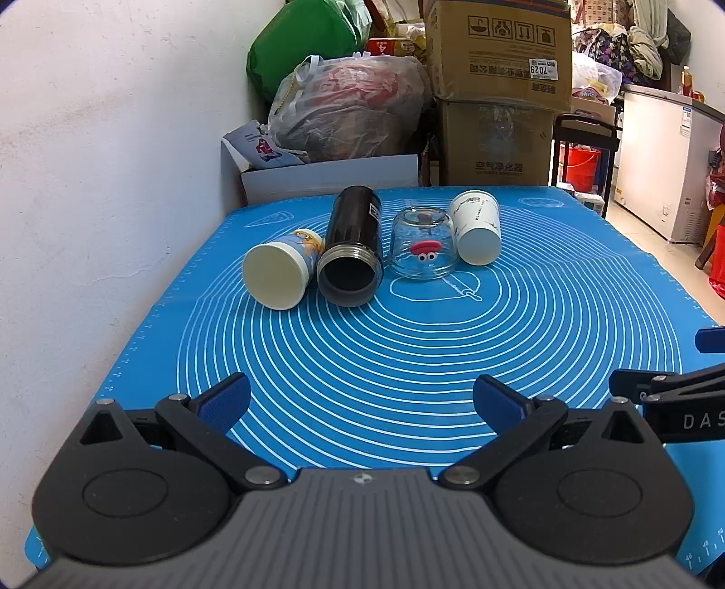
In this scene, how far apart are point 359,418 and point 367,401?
1.6 cm

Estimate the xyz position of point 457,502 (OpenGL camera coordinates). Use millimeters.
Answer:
(17, -37, -51)

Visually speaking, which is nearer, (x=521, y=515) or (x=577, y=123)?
(x=521, y=515)

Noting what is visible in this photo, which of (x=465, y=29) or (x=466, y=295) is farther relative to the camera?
(x=465, y=29)

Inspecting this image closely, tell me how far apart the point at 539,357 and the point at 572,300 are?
0.331 ft

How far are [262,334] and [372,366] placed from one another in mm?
112

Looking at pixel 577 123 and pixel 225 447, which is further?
pixel 577 123

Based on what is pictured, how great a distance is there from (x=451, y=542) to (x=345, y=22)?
84.5cm

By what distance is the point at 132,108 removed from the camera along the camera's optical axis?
0.311 m

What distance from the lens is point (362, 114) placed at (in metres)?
0.606

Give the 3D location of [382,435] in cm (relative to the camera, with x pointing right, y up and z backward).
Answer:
(1.2, -9.2, -20.8)

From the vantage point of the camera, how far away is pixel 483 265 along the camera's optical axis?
1.211 ft

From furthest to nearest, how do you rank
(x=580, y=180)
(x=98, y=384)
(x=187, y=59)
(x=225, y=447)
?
1. (x=580, y=180)
2. (x=187, y=59)
3. (x=98, y=384)
4. (x=225, y=447)

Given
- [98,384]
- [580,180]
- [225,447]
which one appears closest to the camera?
[225,447]

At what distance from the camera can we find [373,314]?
12.42 inches

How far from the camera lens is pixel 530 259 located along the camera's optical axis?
37.4 centimetres

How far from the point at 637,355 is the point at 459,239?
223 millimetres

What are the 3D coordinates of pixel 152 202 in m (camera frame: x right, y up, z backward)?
(-0.290, 0.126, -0.384)

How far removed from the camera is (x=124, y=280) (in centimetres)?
32.8

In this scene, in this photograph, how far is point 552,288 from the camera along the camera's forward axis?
1.054 ft

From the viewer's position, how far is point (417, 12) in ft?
4.297

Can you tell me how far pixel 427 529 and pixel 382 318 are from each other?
0.266 m

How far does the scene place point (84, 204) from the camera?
25.8cm
